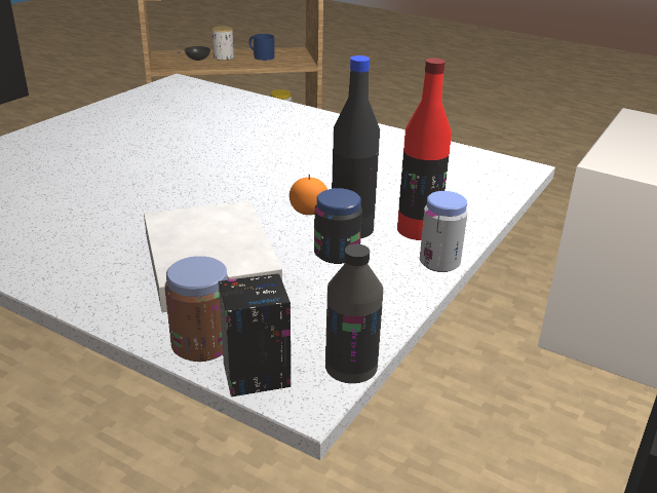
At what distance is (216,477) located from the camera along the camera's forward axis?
1684 mm

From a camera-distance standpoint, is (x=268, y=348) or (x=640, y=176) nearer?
(x=268, y=348)

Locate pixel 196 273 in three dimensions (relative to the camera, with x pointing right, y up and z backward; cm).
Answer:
(-16.6, -3.4, -91.8)

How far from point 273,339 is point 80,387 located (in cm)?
124.4

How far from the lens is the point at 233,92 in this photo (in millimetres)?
1864

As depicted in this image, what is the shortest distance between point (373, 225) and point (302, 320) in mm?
283

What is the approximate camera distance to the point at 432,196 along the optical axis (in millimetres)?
1124

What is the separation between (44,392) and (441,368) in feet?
3.497

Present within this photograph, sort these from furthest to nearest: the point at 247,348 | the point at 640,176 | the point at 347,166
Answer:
1. the point at 640,176
2. the point at 347,166
3. the point at 247,348

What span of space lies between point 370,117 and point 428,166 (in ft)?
0.408

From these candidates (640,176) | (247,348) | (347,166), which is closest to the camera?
(247,348)

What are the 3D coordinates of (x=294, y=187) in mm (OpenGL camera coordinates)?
(-61, 104, -1282)

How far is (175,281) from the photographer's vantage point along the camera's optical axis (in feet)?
2.957

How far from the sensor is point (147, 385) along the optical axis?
1.946 metres

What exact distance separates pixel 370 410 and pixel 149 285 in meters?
0.937

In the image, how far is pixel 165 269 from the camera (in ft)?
3.484

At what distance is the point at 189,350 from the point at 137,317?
0.447ft

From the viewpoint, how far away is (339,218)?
1122 millimetres

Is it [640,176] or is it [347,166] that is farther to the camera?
[640,176]

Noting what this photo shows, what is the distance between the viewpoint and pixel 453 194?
1132 millimetres

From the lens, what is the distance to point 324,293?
1097 millimetres

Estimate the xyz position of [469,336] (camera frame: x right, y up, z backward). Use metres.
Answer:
(0.423, -0.269, -2.157)

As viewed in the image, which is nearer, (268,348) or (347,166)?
(268,348)
